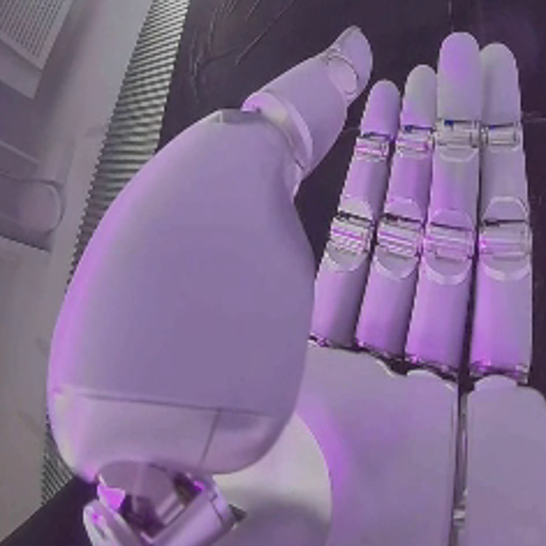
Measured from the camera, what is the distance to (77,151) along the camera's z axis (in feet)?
4.649

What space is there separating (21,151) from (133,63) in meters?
0.887

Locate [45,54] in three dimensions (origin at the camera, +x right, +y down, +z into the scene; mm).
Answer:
(-1469, -978, 1463)

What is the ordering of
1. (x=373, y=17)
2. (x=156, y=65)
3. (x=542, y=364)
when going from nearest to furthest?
(x=542, y=364) < (x=373, y=17) < (x=156, y=65)

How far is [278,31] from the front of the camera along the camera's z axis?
88.2 cm

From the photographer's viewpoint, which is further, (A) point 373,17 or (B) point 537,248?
(A) point 373,17

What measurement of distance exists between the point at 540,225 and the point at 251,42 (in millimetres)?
962

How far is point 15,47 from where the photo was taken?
1.285 metres

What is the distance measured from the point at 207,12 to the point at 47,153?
48.03 inches

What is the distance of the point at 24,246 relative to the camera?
148.2 centimetres

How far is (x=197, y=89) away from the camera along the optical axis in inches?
41.01

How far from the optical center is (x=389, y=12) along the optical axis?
0.695 metres

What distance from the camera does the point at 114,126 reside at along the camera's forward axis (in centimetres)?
131.6

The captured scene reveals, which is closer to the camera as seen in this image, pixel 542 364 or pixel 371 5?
pixel 542 364

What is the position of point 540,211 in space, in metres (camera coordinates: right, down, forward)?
(0.567, -0.067, 0.520)

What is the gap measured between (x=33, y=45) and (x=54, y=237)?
1002mm

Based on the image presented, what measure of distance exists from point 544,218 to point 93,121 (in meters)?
1.828

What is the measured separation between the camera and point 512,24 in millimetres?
527

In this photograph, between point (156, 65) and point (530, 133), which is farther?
point (156, 65)

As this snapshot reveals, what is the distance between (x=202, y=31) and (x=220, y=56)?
20.4cm

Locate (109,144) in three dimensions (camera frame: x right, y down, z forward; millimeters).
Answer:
(-770, -438, 1302)

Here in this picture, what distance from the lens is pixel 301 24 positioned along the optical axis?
838 millimetres

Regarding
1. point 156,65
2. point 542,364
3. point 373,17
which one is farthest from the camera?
point 156,65
